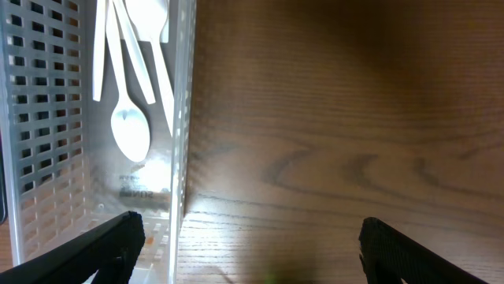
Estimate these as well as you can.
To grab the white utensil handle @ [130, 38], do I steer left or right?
left

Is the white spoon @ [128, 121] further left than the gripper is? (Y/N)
Y

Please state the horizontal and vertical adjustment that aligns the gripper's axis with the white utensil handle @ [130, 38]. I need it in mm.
116 to the left, 59 up

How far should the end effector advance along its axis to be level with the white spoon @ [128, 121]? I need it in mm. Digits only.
170

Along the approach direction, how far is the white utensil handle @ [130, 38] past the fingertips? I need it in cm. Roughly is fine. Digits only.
19

